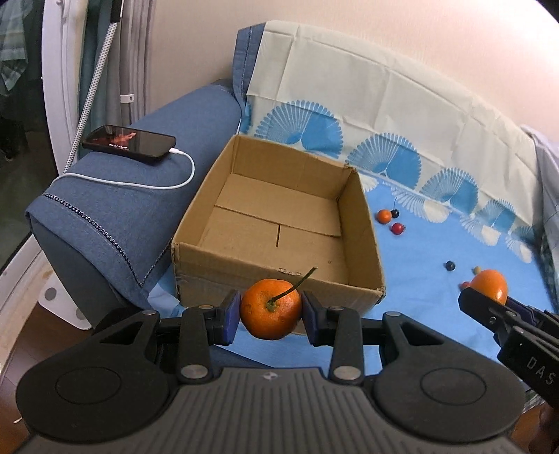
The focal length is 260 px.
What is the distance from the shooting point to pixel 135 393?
4.7 cm

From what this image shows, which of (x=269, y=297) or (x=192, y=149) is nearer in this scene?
(x=269, y=297)

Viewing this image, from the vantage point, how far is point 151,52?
2.581 feet

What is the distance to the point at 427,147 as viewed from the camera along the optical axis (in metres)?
0.718

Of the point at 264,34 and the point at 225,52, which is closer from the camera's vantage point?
the point at 264,34

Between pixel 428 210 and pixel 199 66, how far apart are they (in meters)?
0.988

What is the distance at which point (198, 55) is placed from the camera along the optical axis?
799mm

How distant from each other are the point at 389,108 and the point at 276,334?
2.573 feet

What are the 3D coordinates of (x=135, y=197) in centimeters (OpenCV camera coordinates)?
(-18.3, -4.8, 31.1)

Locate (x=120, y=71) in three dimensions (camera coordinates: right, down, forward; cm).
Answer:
(-49.0, -52.1, 61.1)

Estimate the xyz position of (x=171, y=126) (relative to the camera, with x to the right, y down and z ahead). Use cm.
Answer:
(-19.8, -20.9, 45.2)

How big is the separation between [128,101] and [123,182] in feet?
1.934

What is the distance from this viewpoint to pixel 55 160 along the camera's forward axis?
764 millimetres

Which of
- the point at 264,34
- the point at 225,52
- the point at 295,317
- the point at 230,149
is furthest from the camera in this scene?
the point at 225,52

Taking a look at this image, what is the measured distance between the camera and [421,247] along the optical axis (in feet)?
1.990

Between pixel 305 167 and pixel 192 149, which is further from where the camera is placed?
pixel 305 167

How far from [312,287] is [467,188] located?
0.839 meters

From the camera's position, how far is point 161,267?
1.257 feet

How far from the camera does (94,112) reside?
64.5cm

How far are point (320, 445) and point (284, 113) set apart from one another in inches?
31.12

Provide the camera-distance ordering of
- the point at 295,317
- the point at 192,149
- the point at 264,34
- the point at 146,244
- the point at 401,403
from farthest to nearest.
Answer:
the point at 264,34 → the point at 192,149 → the point at 146,244 → the point at 295,317 → the point at 401,403

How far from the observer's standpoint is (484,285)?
139 millimetres

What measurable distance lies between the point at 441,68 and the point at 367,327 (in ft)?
3.395
